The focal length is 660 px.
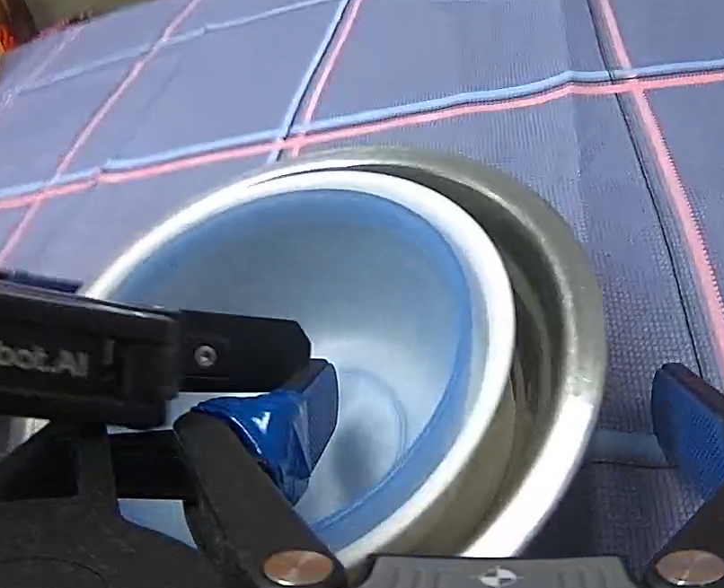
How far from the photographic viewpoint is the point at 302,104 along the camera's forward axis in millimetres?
317

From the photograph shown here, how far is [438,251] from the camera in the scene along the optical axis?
0.138m

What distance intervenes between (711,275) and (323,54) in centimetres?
25.1

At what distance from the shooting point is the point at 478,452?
0.327ft

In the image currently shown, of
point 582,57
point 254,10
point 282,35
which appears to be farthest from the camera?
point 254,10

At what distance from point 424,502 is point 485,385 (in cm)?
2.2

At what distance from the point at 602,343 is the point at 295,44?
1.032ft

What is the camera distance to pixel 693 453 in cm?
10.2

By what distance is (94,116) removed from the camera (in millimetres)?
396

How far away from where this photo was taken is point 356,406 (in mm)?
162

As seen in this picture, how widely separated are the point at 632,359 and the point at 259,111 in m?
0.229

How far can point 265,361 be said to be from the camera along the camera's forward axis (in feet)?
0.442

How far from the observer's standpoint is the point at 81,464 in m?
0.084

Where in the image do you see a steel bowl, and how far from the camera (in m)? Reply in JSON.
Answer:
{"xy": [570, 299], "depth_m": 0.117}

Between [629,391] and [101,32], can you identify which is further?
[101,32]

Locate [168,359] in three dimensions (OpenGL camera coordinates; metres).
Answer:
(-0.032, -0.011, -0.108)

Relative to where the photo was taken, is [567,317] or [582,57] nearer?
[567,317]

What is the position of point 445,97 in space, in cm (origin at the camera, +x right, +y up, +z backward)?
(3.5, 8.6, -28.3)

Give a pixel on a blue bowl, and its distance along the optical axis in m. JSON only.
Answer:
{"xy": [377, 308], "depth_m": 0.163}
